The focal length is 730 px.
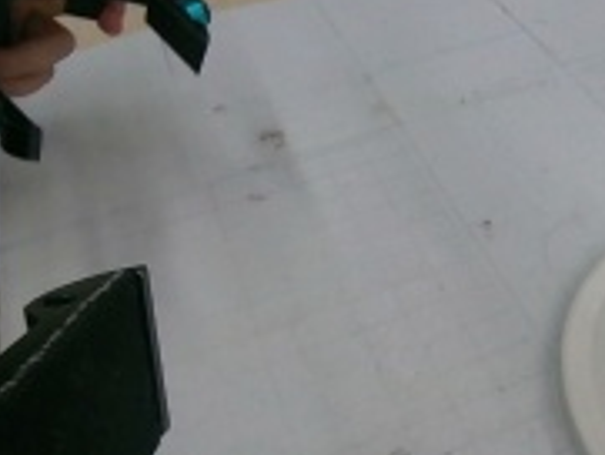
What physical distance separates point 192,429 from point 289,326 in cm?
6.8

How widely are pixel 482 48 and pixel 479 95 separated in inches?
2.25

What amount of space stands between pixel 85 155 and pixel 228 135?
0.091 metres

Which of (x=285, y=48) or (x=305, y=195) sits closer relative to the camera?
(x=305, y=195)

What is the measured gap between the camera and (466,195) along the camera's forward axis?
1.353 feet

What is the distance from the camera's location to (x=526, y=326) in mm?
342

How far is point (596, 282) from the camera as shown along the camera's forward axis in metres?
0.339

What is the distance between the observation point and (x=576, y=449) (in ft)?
0.958

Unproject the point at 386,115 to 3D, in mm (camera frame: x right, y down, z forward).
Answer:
(56, -73, 477)

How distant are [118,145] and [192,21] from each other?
0.144 meters

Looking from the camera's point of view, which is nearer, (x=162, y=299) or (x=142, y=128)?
(x=162, y=299)

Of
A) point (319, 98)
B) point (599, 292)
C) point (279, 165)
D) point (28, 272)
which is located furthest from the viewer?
point (319, 98)

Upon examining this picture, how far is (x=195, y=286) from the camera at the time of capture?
0.399m

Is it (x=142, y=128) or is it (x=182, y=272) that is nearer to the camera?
(x=182, y=272)

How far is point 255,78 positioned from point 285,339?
23.0 cm

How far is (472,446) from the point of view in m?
0.303

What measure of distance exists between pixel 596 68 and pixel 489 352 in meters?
0.249

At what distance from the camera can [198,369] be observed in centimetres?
36.0

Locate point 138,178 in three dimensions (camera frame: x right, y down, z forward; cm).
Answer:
(-9.7, -2.9, 47.0)

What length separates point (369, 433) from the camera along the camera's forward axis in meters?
0.318

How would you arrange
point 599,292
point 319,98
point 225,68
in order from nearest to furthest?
point 599,292
point 319,98
point 225,68

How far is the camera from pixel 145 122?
0.510 meters

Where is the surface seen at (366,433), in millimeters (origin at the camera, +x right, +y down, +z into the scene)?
(28, 91, 318)
